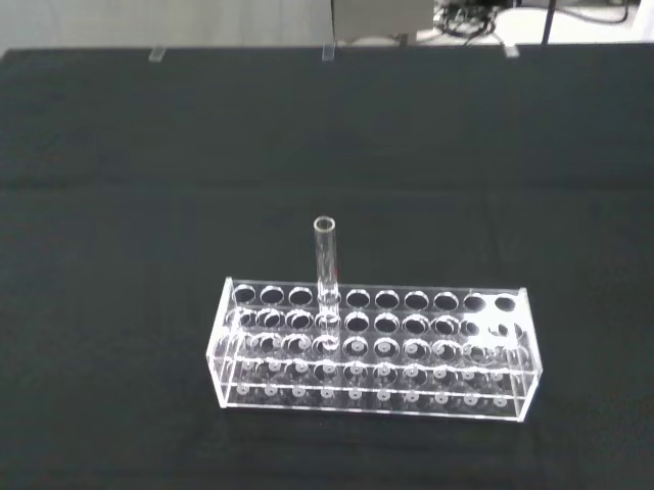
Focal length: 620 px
Tell me which of the tube at (327, 258) and the point at (590, 353) sits nearer to the lens. Reply in plain English.
That's the tube at (327, 258).
Tell me which of the point at (394, 428) and the point at (285, 187) sits nearer to the lens. Reply in plain English.
That's the point at (394, 428).
Tell me which of the rack at (370, 350) and the point at (141, 221) sits nearer to the lens. Reply in plain English.
That's the rack at (370, 350).
Tell me which of the point at (472, 401) and the point at (339, 278) sits nearer to the lens. Reply in plain English.
That's the point at (472, 401).
How far is the point at (334, 467) from me, looking through this camera? Reply in plain English.
The camera is 0.484 m from the point at (334, 467).
